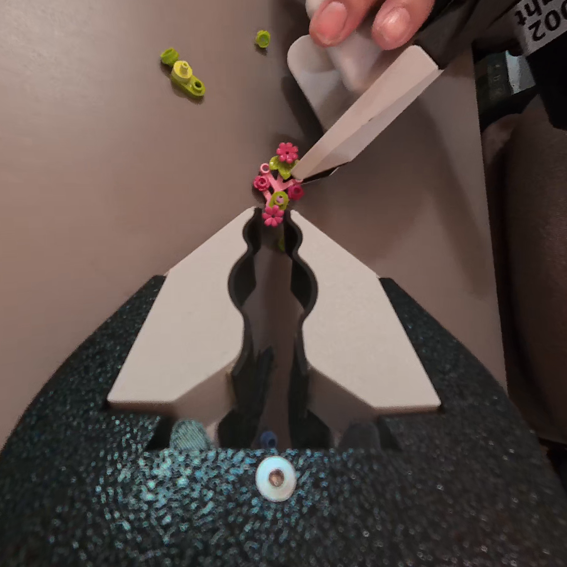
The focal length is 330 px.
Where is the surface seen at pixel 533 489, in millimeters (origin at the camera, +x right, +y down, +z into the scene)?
(39, 31, 58)

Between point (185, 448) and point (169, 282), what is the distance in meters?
0.046

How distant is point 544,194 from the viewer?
232 millimetres

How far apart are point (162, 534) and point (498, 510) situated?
0.152 ft

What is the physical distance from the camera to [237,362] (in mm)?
73

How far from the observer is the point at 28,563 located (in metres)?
0.045

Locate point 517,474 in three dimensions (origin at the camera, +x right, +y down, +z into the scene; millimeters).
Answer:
(37, 30, 59)

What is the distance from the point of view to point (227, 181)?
146 mm

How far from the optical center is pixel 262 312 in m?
0.150

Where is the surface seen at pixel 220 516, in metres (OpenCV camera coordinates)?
(-0.009, 0.031, 0.050)

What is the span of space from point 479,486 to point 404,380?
0.020 m

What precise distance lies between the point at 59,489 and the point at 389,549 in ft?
0.160

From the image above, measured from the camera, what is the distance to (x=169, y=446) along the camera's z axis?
6.3 cm

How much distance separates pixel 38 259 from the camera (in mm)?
106

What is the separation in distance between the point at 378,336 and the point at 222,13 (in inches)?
6.73

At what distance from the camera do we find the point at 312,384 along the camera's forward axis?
0.074 metres

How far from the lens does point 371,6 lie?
0.120m
